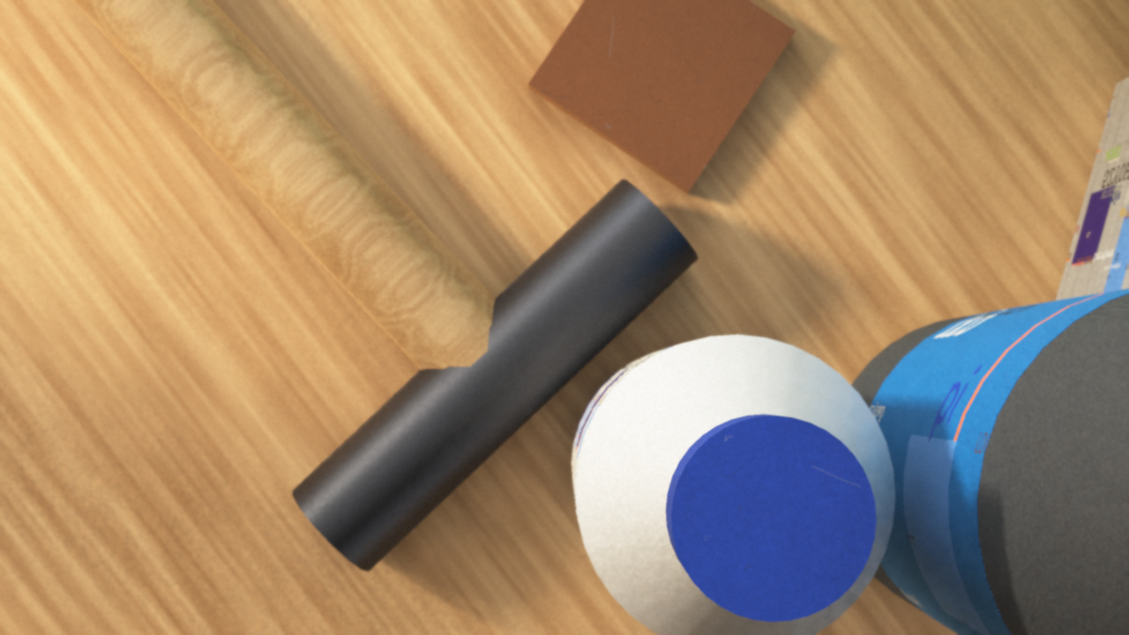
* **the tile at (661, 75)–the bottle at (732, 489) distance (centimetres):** 19.1
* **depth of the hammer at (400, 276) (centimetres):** 39.2
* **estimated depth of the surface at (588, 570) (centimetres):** 41.5
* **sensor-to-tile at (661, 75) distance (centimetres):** 41.3
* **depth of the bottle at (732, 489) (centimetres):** 24.3
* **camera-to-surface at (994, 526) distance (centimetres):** 25.6
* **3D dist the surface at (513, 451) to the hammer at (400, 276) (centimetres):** 5.6
